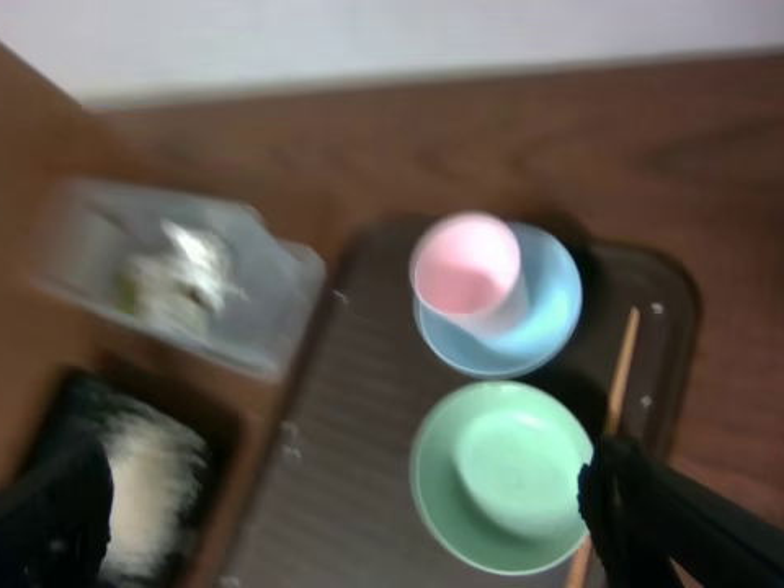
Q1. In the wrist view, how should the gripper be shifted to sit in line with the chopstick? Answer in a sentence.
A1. Slide 6.2 inches to the right and 9.1 inches down.

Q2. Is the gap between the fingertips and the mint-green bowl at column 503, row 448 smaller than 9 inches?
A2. no

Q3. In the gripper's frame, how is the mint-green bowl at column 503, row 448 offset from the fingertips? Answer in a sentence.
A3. The fingertips will meet the mint-green bowl at column 503, row 448 after a gripper-frame move of 4.7 inches to the right, 7.7 inches down and 9.2 inches forward.

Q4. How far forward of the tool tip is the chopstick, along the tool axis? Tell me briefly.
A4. 6.6 inches more.

